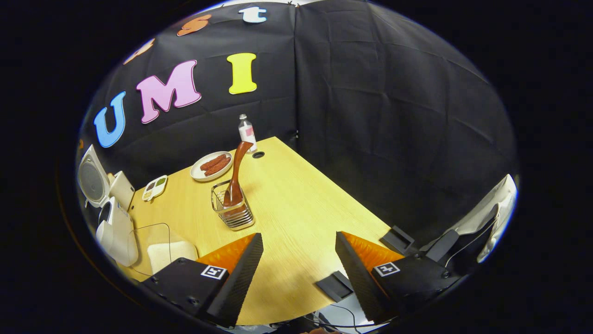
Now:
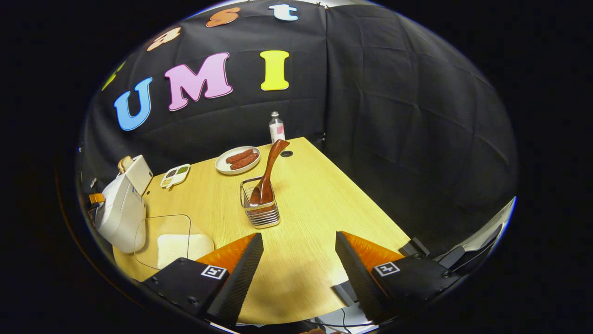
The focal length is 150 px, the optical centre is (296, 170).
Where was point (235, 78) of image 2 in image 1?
[204, 85]
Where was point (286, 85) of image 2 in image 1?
[254, 87]
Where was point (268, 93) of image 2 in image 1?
[237, 96]
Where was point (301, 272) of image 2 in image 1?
[281, 270]
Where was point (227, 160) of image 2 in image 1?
[201, 167]
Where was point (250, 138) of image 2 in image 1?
[223, 143]
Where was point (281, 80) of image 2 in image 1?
[249, 83]
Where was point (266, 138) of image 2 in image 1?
[238, 141]
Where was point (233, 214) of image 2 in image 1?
[211, 219]
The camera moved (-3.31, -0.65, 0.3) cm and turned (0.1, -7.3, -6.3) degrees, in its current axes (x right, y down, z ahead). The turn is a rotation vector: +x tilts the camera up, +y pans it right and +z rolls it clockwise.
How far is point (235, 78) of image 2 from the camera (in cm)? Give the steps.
In image 1: (204, 85)
Lens distortion: too large to triangulate
Estimated depth ≈ 58.6 cm
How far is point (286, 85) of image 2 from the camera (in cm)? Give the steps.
In image 1: (254, 87)
Lens distortion: too large to triangulate
Estimated depth ≈ 73.6 cm
